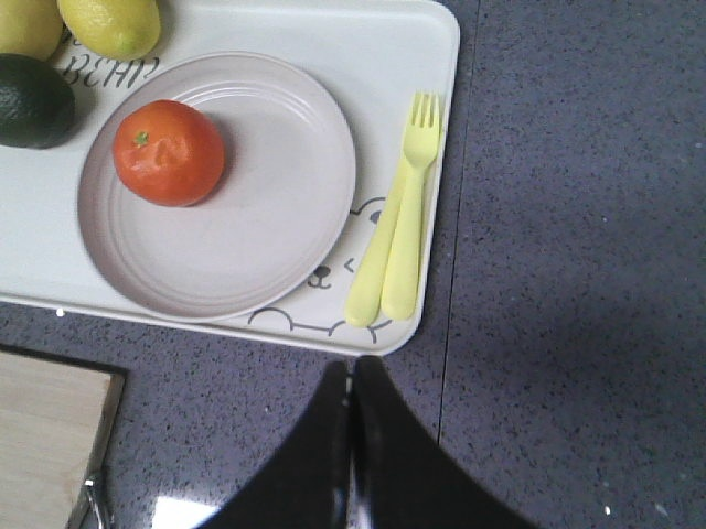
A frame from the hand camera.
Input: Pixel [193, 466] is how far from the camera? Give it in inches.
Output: 13.7 in
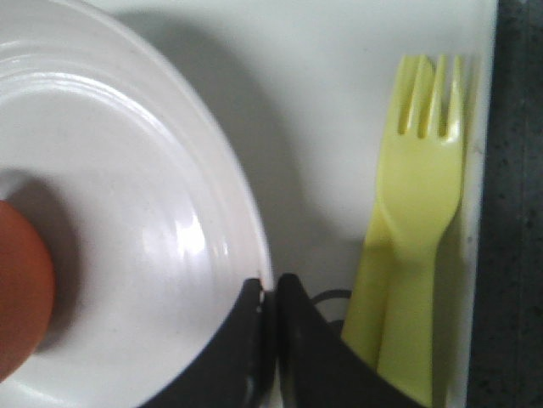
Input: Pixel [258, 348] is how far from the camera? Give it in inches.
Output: 3.2 in
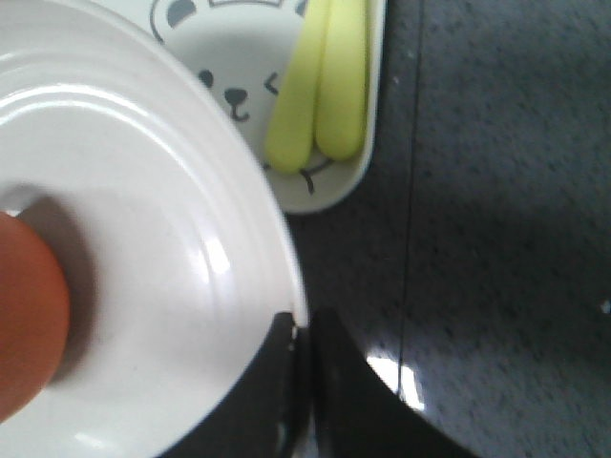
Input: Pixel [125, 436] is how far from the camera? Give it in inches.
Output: 6.2 in
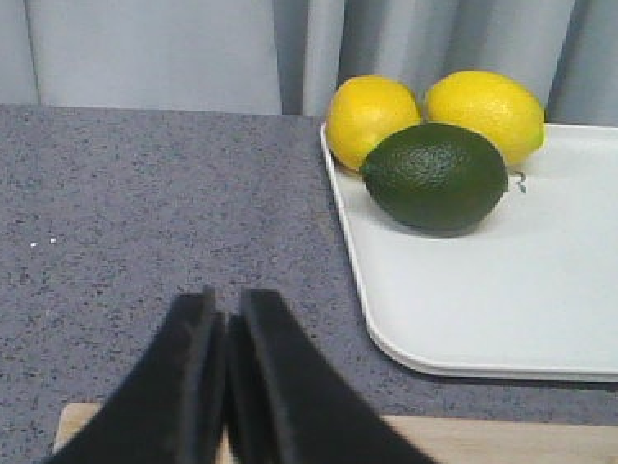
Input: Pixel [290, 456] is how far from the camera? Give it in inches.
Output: 3.0 in
